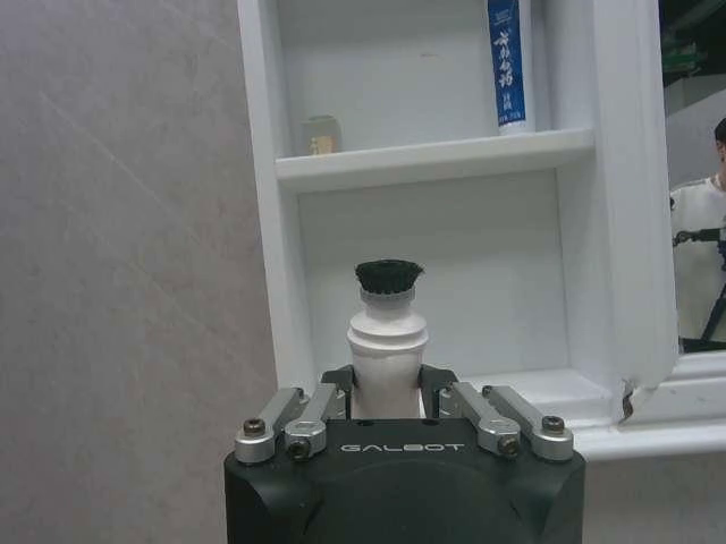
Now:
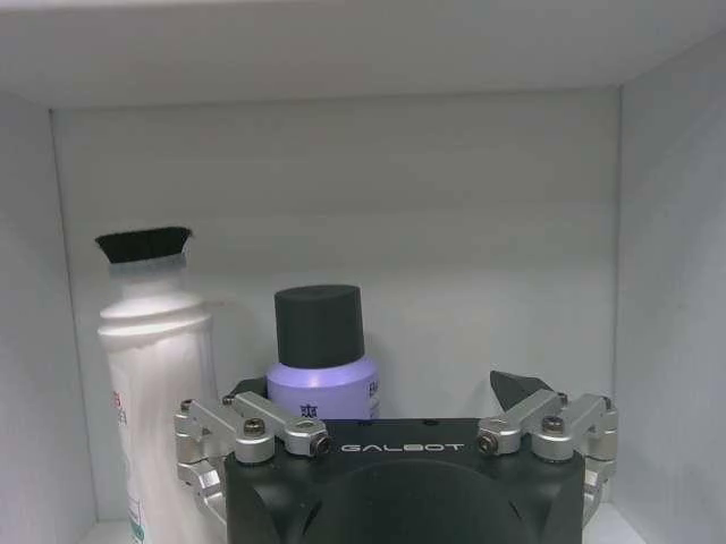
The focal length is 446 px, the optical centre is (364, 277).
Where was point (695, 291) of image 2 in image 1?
[583, 255]
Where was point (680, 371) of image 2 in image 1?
[582, 289]
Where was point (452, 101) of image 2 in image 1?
[477, 179]
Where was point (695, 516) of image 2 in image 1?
[591, 347]
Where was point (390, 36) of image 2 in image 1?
[456, 166]
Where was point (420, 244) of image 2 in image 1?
[466, 244]
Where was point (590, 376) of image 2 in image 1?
[552, 303]
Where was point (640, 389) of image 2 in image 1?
[572, 304]
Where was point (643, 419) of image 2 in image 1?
[575, 318]
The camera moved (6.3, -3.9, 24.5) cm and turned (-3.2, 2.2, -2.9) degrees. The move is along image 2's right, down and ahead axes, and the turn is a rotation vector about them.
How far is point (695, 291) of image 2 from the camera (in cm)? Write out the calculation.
Match in image 1: (583, 255)
Lens distortion: small
Without the rotation = (583, 255) rotated by (3.2, -2.2, 2.9) degrees = (564, 241)
Disparity in x = 564 - 695 = -131 px
Pixels from centre = 564 - 364 = 200 px
Depth = (focal length * move right - pixels from centre * move ahead) / disparity = (446 * 6.3 - 200 * 24.5) / (-131) = (2809.8 - 4900) / (-131) = -2090.2 / (-131) = 16.0 cm
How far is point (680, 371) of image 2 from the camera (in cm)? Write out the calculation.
Match in image 1: (582, 289)
Lens distortion: small
Without the rotation = (582, 289) rotated by (3.2, -2.2, 2.9) degrees = (561, 274)
Disparity in x = 561 - 680 = -119 px
Pixels from centre = 561 - 364 = 197 px
Depth = (focal length * move right - pixels from centre * move ahead) / disparity = (446 * 6.3 - 197 * 24.5) / (-119) = (2809.8 - 4826.5) / (-119) = -2016.7 / (-119) = 16.9 cm
